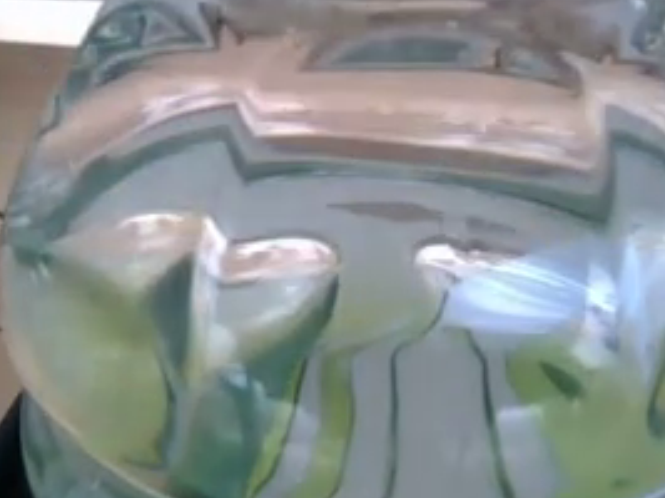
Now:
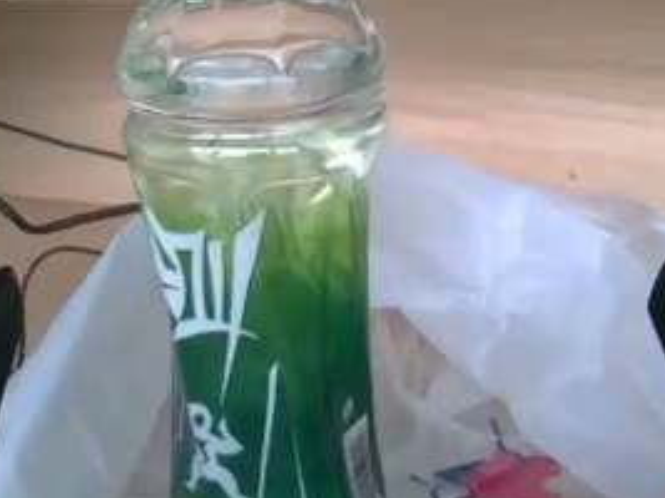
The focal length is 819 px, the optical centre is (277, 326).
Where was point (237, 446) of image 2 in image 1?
out of view
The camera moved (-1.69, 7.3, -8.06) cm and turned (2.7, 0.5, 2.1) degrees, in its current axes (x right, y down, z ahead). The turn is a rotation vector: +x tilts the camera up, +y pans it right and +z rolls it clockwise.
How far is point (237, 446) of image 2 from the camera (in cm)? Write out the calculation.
Match in image 1: out of view, so can't triangulate
Estimated depth ≈ 23.2 cm
